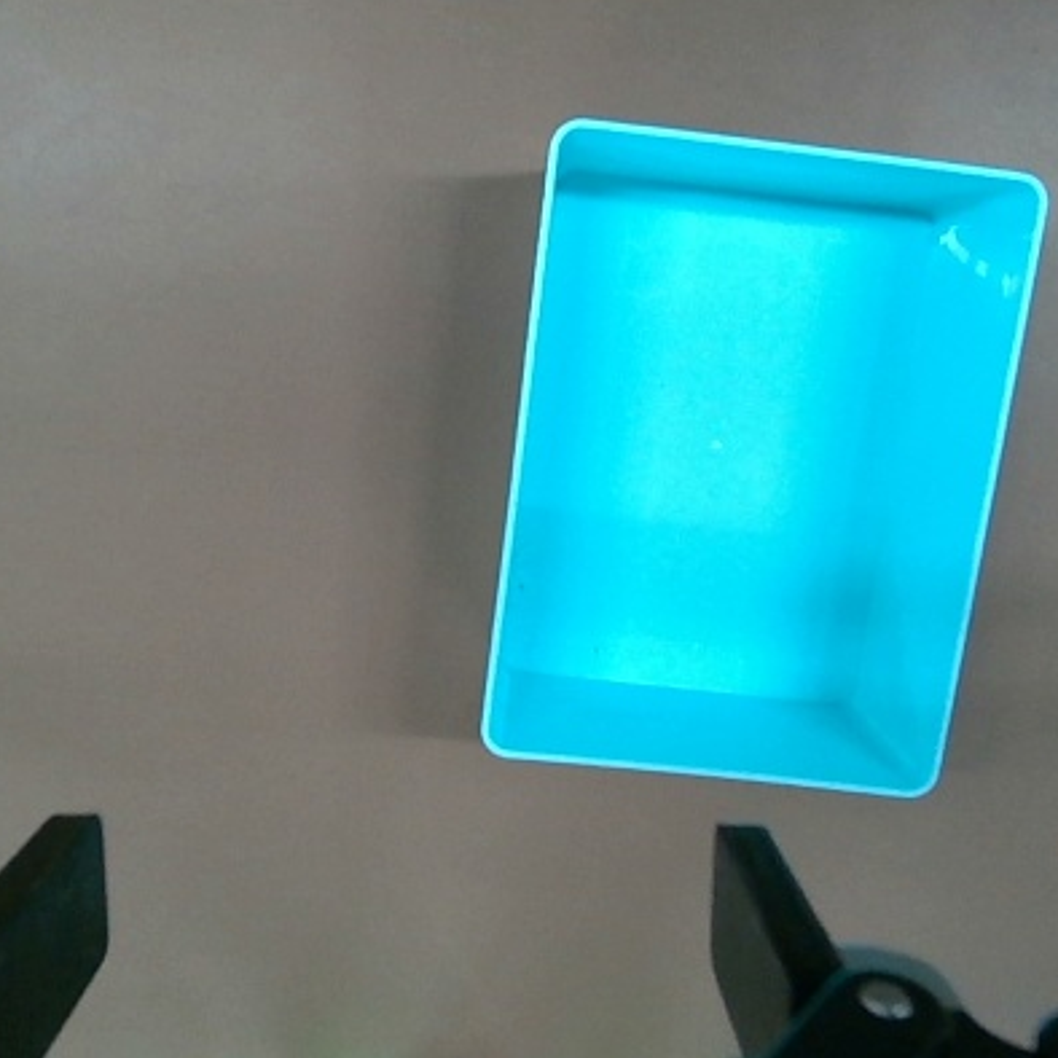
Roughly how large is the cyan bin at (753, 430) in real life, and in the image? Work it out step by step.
Real span ≈ 32.7 cm
Edges: (724, 776), (802, 145)
Span in pixels = √((802 − 724)² + (776 − 145)²) = 636 px
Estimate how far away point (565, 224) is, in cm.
59.7
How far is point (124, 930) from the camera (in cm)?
66.5
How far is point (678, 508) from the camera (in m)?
0.622
